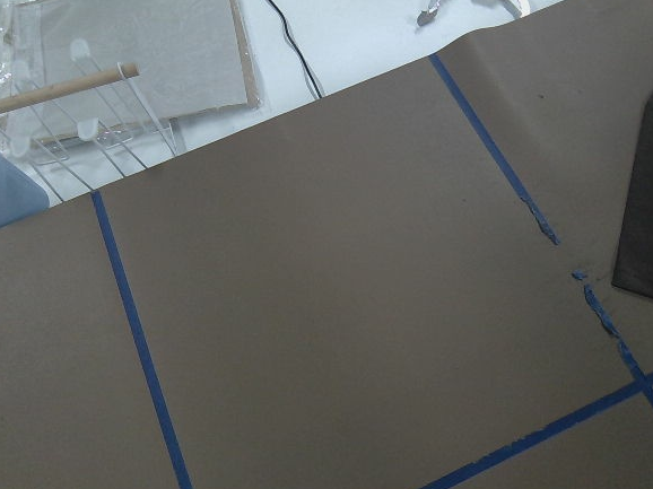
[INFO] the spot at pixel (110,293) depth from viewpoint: 51.8 cm.
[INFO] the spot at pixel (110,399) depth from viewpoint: 48.2 cm.
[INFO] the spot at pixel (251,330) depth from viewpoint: 49.7 cm.
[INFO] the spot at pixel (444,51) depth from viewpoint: 59.6 cm.
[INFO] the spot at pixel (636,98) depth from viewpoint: 56.1 cm.
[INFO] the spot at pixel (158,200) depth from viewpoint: 55.1 cm.
